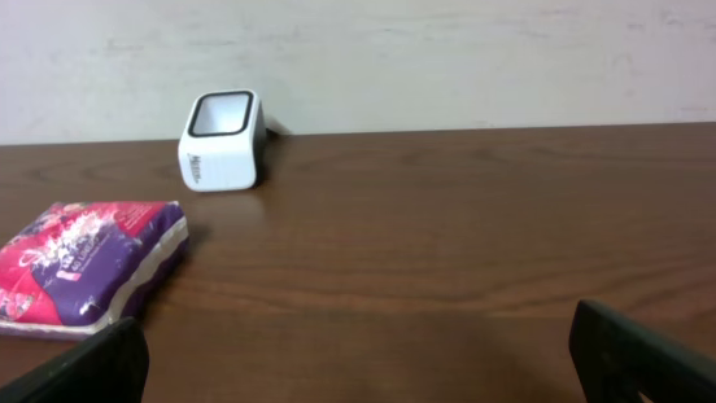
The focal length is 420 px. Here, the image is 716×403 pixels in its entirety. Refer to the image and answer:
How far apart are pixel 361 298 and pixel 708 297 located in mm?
254

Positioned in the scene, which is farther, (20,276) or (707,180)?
(707,180)

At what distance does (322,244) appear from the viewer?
0.398 m

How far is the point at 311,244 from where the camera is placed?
39.9cm

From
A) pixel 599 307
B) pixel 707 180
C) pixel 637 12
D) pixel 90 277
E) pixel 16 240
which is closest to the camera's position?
pixel 599 307

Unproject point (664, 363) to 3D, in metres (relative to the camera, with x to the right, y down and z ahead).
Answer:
(0.049, 0.026, 0.069)

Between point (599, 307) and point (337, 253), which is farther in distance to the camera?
point (337, 253)

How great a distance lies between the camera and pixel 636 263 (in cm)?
34.6

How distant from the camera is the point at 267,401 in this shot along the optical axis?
0.265 metres

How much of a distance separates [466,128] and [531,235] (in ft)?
0.818

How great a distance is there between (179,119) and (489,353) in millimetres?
548

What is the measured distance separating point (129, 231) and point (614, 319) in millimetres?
344

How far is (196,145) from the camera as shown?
47.5 centimetres

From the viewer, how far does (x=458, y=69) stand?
0.553 metres

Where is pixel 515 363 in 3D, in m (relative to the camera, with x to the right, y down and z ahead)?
(0.102, 0.105, 0.276)

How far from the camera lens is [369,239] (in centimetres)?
40.1

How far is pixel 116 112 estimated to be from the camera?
0.634 meters

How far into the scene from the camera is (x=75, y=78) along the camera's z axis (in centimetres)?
61.0

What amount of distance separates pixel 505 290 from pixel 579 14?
375mm

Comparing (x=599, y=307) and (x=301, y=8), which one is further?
(x=301, y=8)

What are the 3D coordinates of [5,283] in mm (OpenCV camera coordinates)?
(-255, 59, 296)

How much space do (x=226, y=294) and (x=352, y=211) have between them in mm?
155

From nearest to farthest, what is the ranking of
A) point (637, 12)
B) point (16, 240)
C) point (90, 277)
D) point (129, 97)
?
point (90, 277) → point (16, 240) → point (637, 12) → point (129, 97)
